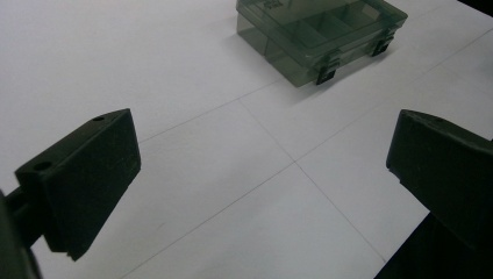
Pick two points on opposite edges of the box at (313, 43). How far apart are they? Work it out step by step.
Physical size ≈ 18.7 cm
Opposite edges: (249, 43), (388, 43)
Size in pixels = 388 - 249 = 139 px
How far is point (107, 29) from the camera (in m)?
0.310
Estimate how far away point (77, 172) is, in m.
0.062
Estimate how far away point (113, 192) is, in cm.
7.6
